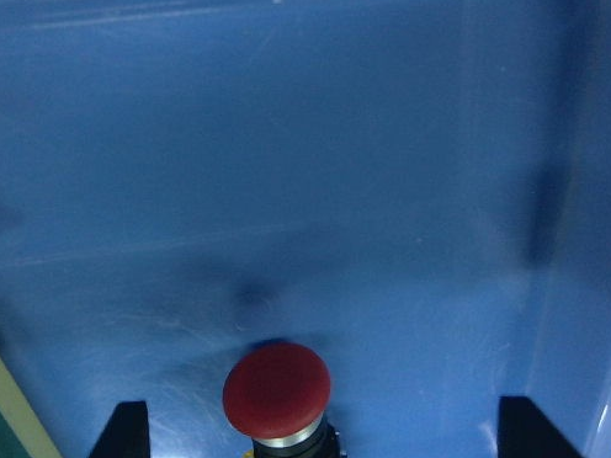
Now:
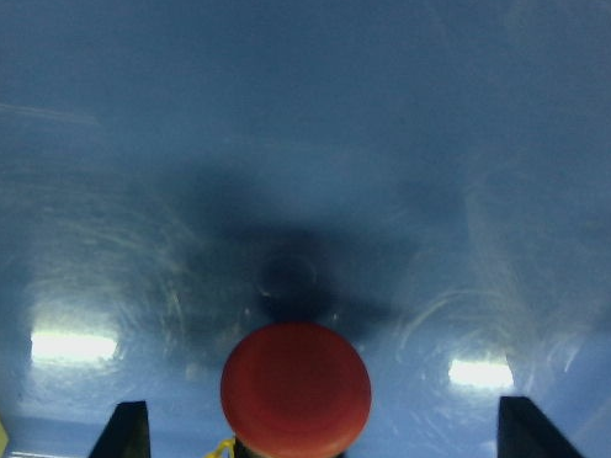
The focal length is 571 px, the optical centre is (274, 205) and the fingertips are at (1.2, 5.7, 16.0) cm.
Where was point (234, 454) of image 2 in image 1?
out of view
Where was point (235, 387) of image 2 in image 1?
[233, 399]
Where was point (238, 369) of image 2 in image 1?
[233, 387]
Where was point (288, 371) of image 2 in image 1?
[266, 378]
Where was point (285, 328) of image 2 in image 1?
[262, 351]
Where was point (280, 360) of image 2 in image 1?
[260, 372]
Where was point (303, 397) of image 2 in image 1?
[278, 391]
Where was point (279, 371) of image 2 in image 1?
[260, 379]
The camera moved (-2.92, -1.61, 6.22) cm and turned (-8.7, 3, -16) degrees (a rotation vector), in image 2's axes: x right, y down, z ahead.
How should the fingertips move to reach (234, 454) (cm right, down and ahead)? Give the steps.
Same point in image 1: out of view, so can't triangulate
Depth ≈ 17.0 cm
Right of the camera = (x - centre x) * depth / focal length = (234 - 274) * 17.0 / 571 = -1.2 cm
Down from the camera = (y - centre y) * depth / focal length = (454 - 205) * 17.0 / 571 = 7.4 cm
Offset = (right, down, depth) - fingertips = (-1.2, 7.4, 17.0) - (1.2, 5.7, 16.0) = (-2.4, 1.7, 1.0) cm
If I closed now, would that point be between the fingertips? maybe
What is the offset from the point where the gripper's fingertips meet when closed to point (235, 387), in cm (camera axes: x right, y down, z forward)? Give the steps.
Same point in image 1: (233, 399)
Lens distortion: small
With the camera's turn undone = (233, 399) rotated by (8.7, -3, 16) degrees = (167, 286)
Parallax in y = 286 - 387 = -101 px
Pixels from centre = 286 - 205 = 81 px
Depth = (focal length * move down - pixels from centre * move ahead) / parallax = (571 * (-1.61) - 81 * 6.22) / (-101) = (-919.31 - 503.82) / (-101) = -1423.13 / (-101) = 14.1 cm
Right of the camera = (x - centre x) * depth / focal length = (235 - 274) * 14.1 / 571 = -1.0 cm
Down from the camera = (y - centre y) * depth / focal length = (387 - 205) * 14.1 / 571 = 4.5 cm
Offset = (right, down, depth) - fingertips = (-1.0, 4.5, 14.1) - (1.2, 5.7, 16.0) = (-2.2, -1.2, -1.9) cm
If I closed now, would that point be between the fingertips? maybe
